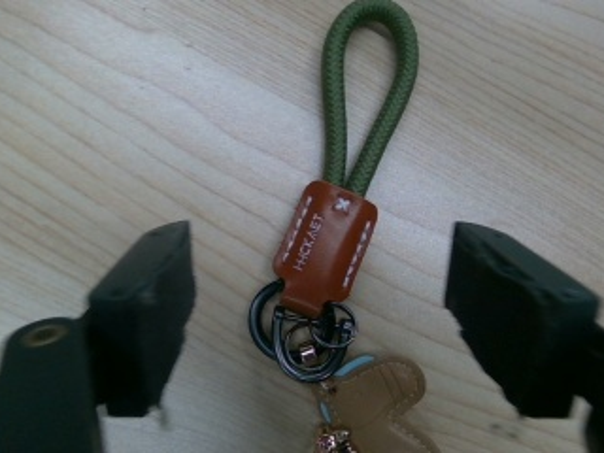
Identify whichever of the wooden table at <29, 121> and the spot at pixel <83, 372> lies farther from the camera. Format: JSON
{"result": "wooden table at <29, 121>"}
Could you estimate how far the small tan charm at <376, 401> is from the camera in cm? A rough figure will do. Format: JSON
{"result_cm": 13}
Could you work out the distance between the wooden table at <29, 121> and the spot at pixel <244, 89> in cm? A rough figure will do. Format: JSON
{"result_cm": 7}
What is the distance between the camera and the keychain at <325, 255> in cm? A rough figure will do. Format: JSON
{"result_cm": 12}
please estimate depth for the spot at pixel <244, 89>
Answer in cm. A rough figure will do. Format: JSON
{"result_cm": 14}
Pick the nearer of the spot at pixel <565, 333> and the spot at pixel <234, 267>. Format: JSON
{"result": "spot at pixel <565, 333>"}
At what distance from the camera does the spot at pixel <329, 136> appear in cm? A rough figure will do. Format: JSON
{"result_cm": 13}
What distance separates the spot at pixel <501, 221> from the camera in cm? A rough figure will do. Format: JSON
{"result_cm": 14}
